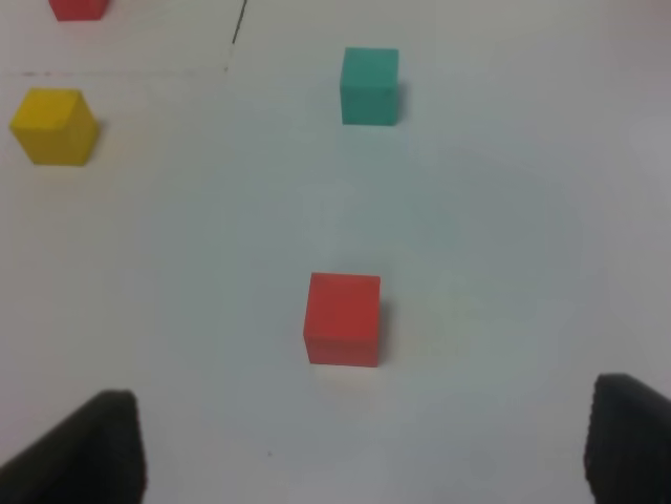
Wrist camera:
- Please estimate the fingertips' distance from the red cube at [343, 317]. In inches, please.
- 9.2 in
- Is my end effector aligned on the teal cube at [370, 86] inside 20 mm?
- No
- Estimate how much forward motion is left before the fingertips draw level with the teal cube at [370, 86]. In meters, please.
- 0.369 m
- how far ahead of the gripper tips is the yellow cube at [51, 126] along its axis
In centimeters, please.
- 35.4 cm
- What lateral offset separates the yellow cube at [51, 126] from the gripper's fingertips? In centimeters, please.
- Left by 19.0 cm
